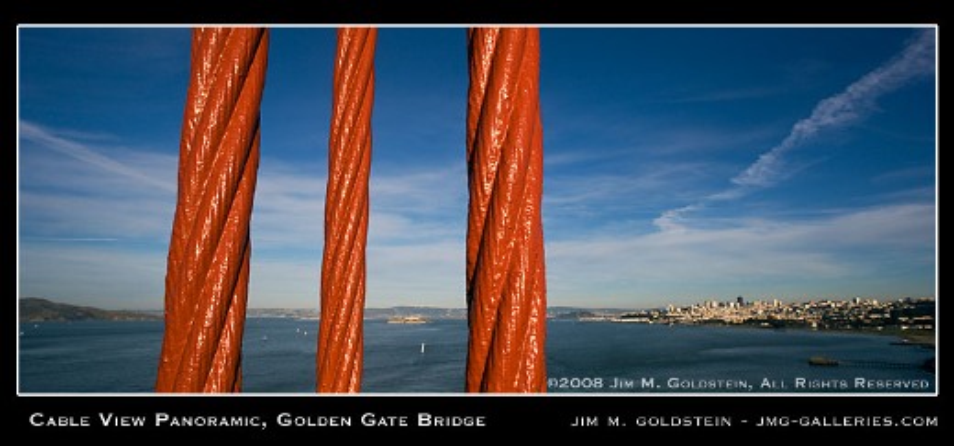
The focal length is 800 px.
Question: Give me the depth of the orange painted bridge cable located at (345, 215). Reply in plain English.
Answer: Close to 122 centimetres.

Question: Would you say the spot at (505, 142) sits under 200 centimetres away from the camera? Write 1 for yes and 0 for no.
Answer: 1

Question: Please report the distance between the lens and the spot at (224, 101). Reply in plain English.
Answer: The depth is 104 centimetres.

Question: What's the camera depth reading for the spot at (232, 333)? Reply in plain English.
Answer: About 106 centimetres.

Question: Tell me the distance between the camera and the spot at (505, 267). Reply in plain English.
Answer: Around 97 centimetres.

